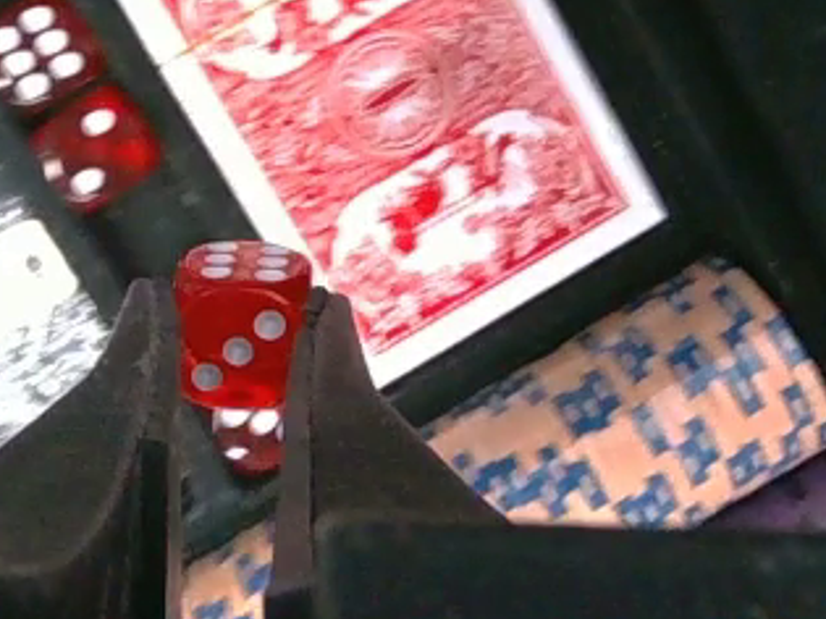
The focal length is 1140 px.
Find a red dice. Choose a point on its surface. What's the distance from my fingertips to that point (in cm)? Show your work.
Where the fingertips would meet: at (252, 313), depth ≈ 14.9 cm
Red dice: at (239, 279), depth ≈ 13.9 cm
Forward = object depth - fingertip depth = 13.9 - 14.9 = -1.0 cm
Right of the fingertips ≈ -0.1 cm
Down from the fingertips ≈ -0.5 cm
Straight-line distance = sqrt(forward^2 + right^2 + down^2) = sqrt((-1.0)^2 + (-0.1)^2 + (-0.5)^2) = 1.1 cm
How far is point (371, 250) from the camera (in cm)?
20.6
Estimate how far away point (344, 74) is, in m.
0.202
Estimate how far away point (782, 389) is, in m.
0.190
